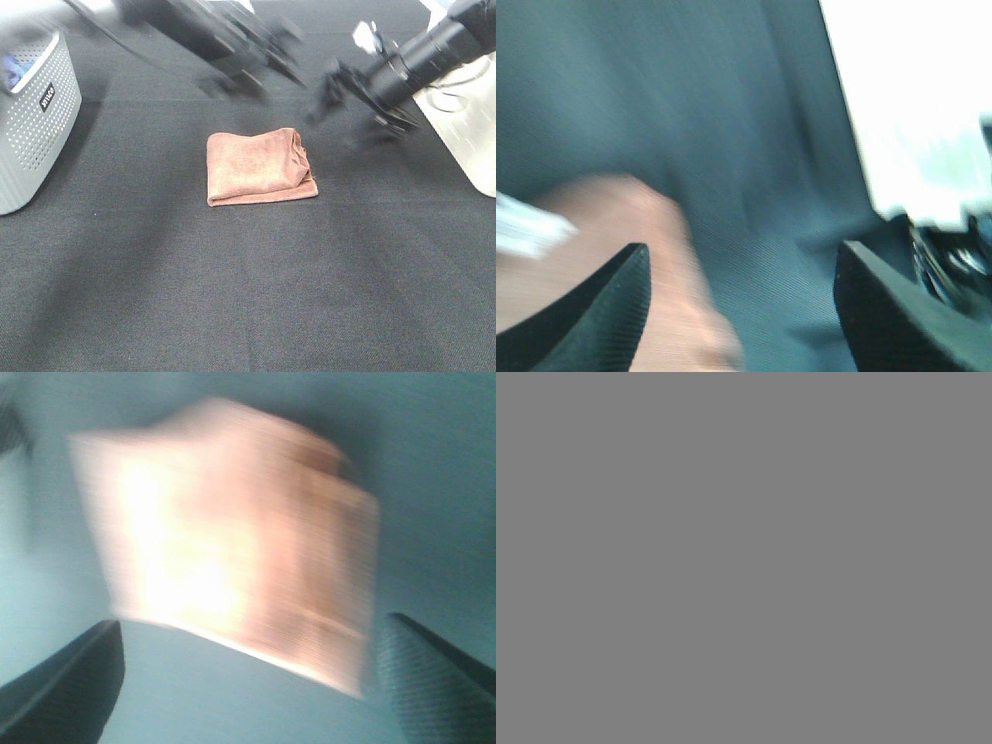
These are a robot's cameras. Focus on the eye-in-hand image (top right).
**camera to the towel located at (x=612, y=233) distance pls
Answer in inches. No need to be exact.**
9 in

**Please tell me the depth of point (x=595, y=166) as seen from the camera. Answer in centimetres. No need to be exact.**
23 cm

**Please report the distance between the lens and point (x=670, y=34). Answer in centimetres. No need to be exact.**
27 cm

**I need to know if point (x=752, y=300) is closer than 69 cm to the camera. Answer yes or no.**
yes

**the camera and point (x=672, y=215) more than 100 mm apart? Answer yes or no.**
yes

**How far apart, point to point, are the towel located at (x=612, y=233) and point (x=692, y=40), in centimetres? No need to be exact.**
13 cm

